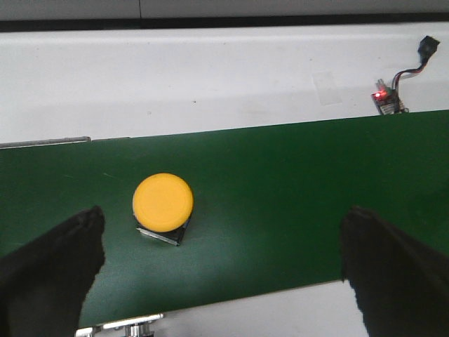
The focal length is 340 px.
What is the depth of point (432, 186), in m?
0.34
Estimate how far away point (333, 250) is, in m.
0.30
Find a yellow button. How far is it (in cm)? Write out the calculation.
Location: (163, 200)
Opposite edges: (132, 202), (193, 202)
Apparent size = 193 - 132 = 61 px
Actual size: about 4.2 cm
Depth = focal length * actual size / apparent size = 340 * 4.2 / 61 = 23.4 cm
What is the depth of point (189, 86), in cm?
41.6
